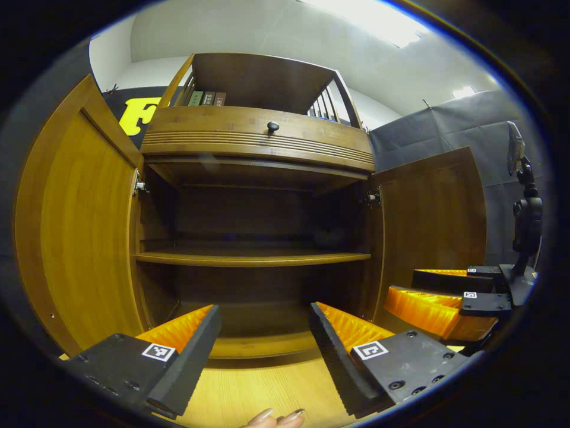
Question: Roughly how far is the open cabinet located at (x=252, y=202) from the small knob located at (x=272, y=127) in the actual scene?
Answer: around 399 mm

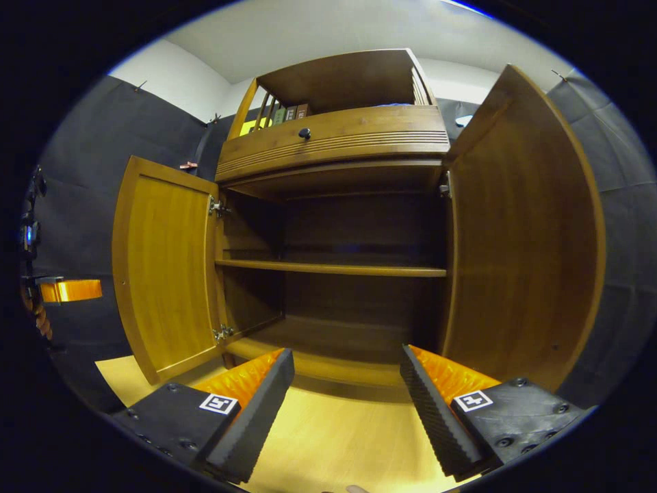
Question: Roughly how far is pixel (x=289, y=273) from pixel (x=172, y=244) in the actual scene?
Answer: around 518 mm

